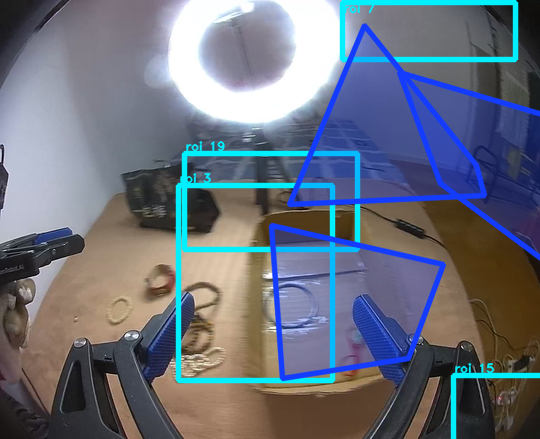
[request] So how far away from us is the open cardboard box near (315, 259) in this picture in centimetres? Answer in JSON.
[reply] {"estimate_cm": 33.2}
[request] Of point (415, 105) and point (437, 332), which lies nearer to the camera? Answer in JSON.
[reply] {"estimate": "point (437, 332)"}
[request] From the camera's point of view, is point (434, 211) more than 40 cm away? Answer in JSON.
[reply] {"estimate": true}
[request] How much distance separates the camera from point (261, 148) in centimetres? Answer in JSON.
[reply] {"estimate_cm": 33.6}
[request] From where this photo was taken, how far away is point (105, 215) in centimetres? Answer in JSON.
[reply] {"estimate_cm": 53.7}
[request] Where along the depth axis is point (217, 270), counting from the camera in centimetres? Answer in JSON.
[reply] {"estimate_cm": 34.3}
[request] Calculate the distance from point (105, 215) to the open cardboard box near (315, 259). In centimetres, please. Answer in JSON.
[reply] {"estimate_cm": 67.4}
